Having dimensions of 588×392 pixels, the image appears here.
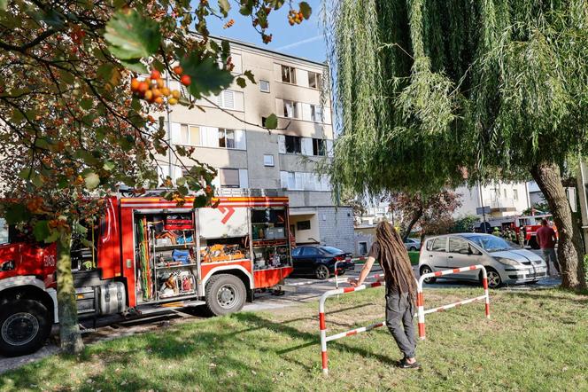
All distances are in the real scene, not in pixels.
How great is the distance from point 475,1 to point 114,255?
8454mm

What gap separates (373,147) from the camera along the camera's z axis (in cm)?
898

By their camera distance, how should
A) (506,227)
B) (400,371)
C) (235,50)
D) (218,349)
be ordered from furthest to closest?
1. (506,227)
2. (235,50)
3. (218,349)
4. (400,371)

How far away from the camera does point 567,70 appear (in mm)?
6832

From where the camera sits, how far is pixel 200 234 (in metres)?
10.5

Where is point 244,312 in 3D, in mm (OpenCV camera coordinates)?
(-1066, 2525, 9859)

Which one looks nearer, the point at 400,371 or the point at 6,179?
the point at 400,371

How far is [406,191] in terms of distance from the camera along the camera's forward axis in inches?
423

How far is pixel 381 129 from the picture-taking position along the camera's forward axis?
9070 mm

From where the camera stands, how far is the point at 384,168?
927cm

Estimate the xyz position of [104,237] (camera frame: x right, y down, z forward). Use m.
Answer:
(-3.86, 0.84, 9.25)

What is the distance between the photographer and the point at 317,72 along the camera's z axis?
34.2 meters

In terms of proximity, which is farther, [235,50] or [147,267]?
[235,50]

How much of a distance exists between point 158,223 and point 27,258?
2.58 meters

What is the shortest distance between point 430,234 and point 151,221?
97.2 ft

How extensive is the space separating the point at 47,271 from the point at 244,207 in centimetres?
450

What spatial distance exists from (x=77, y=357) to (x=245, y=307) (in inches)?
207

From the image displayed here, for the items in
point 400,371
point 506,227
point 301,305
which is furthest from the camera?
point 506,227

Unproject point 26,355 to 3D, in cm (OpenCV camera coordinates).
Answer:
(-472, 280, 801)

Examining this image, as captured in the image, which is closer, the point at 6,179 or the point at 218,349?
the point at 218,349

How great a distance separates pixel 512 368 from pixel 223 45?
4822 millimetres

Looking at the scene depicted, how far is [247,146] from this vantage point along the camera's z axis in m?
29.1

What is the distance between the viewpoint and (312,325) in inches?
326
